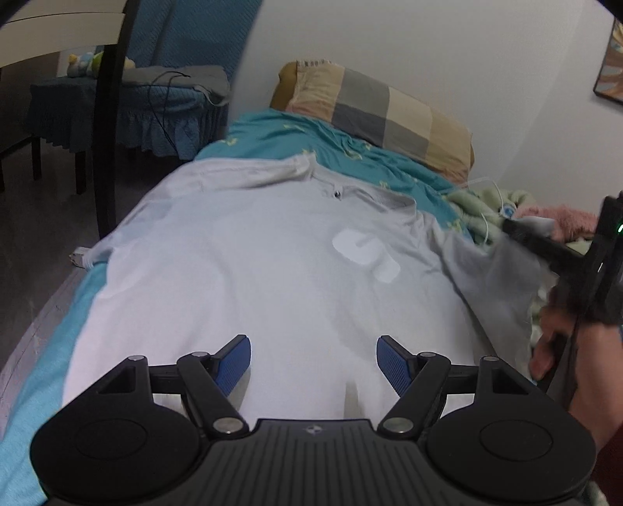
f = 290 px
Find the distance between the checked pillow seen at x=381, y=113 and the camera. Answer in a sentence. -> It's roughly 85.4 cm from the lens.
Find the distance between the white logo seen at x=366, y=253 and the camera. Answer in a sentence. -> It's roughly 35.2 cm from the lens.
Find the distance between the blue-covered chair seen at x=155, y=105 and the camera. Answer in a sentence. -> It's roughly 71.4 cm from the lens.
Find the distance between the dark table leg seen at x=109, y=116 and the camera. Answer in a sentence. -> It's roughly 51.8 cm from the lens.
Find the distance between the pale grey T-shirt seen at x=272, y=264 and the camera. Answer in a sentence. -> It's roughly 28.5 cm from the lens.
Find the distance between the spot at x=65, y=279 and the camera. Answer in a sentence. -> It's roughly 61.3 cm from the lens.
